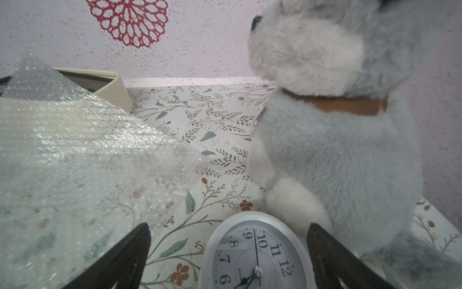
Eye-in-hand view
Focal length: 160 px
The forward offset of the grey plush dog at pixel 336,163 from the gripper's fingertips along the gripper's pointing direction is 3 cm.
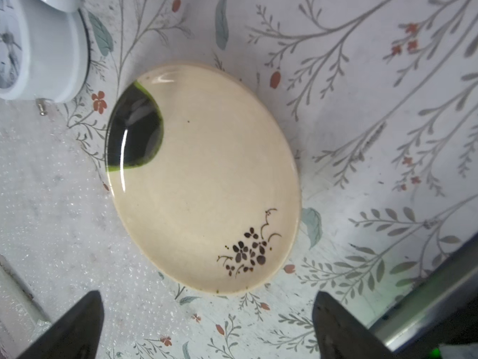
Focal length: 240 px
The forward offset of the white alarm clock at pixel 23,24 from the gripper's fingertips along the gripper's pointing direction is 11 cm.
